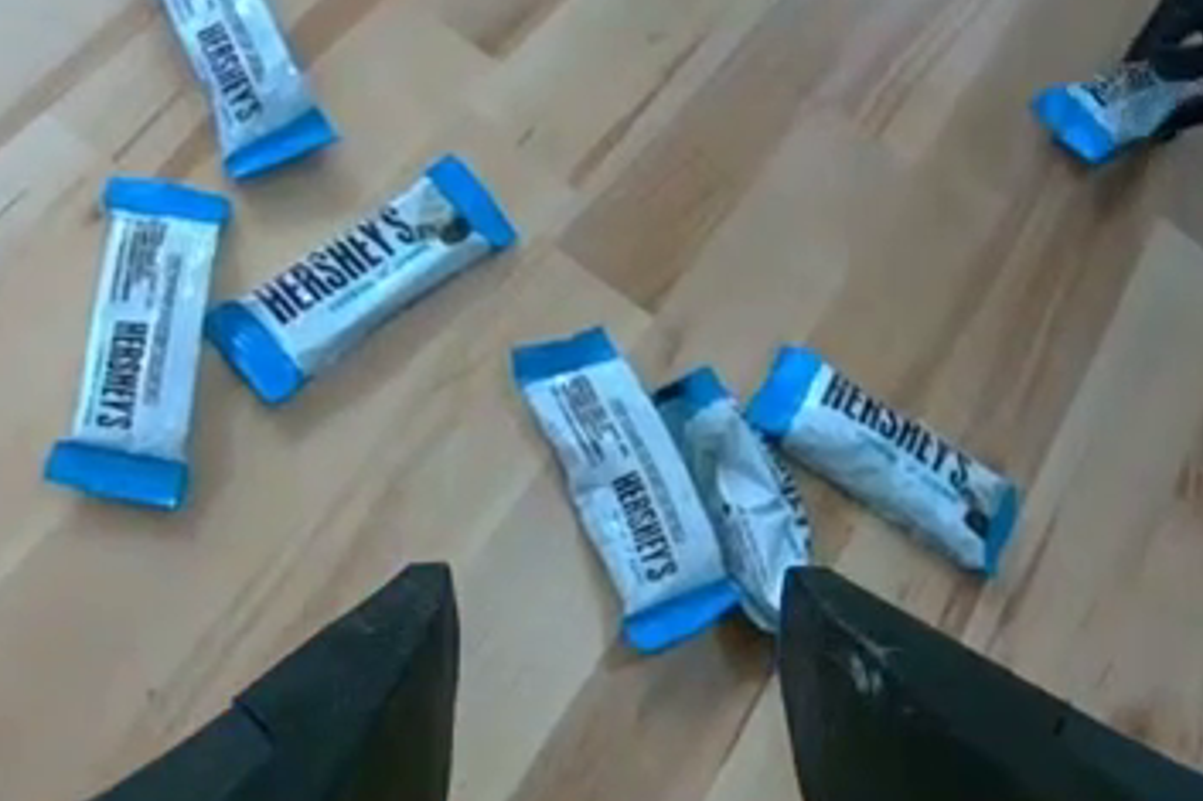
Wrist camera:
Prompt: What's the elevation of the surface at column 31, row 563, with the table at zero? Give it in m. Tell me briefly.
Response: It's 0.000 meters up.

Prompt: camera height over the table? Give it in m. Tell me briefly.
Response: It's 0.291 meters up.

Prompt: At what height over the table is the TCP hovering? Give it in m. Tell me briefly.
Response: I'd estimate 0.188 meters.

